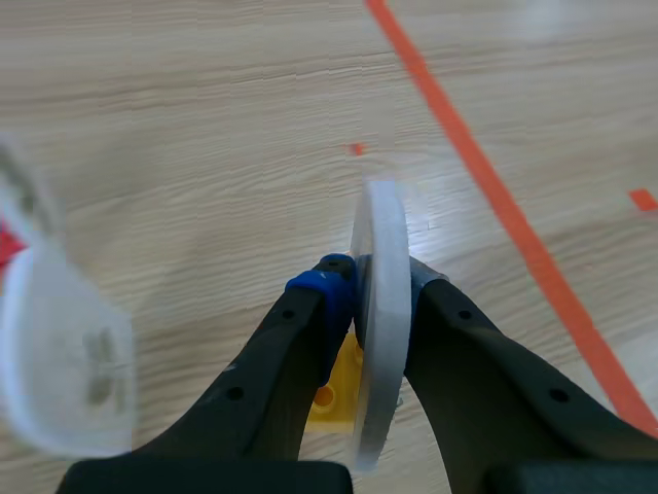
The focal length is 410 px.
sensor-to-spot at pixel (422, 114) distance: 307 mm
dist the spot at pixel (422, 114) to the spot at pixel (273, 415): 284 mm
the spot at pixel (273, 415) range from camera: 70 mm
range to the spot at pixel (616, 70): 379 mm
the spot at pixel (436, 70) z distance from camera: 337 mm
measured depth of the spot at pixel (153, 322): 203 mm
